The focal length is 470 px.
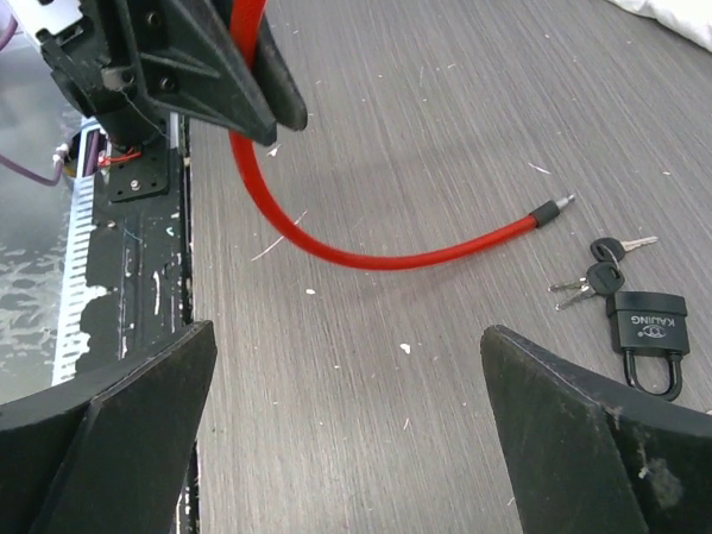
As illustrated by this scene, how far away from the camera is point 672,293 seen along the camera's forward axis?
0.408 meters

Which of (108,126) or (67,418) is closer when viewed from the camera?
(67,418)

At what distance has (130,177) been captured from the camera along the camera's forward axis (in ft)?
1.763

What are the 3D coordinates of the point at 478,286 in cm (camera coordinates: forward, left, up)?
(43.3, -11.3, -1.8)

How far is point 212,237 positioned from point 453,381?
0.937 feet

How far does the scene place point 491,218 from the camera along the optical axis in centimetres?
46.7

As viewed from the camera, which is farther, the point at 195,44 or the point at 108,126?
the point at 108,126

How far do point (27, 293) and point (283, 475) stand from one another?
336 mm

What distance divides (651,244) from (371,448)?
1.045 feet

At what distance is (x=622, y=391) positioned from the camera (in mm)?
90

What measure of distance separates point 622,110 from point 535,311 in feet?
0.892

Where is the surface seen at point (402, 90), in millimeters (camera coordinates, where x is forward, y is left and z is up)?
(570, -56, 213)

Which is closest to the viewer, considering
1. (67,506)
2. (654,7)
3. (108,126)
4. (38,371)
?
(67,506)

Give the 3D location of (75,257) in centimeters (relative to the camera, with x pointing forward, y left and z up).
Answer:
(49.7, 30.2, 1.0)

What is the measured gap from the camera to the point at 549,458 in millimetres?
98

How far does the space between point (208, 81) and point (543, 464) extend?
0.683 feet

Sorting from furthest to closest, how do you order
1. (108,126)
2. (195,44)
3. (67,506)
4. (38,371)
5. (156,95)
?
(108,126) → (38,371) → (156,95) → (195,44) → (67,506)

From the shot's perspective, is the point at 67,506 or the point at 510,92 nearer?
the point at 67,506

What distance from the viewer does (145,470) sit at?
9.9cm

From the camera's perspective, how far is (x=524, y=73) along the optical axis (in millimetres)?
561

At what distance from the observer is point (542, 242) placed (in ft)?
1.467

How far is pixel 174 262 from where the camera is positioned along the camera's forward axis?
0.483 m

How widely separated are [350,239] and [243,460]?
227mm
